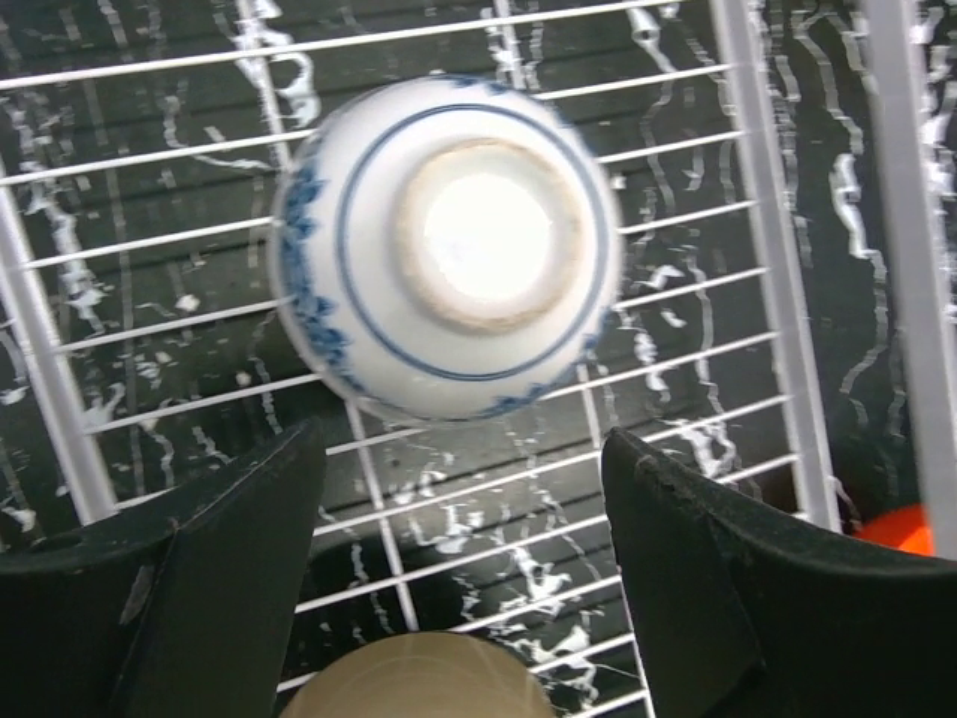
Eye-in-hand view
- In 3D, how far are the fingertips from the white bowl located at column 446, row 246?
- Around 4.8 cm, I'd say.
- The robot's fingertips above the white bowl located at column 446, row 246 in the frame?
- No.
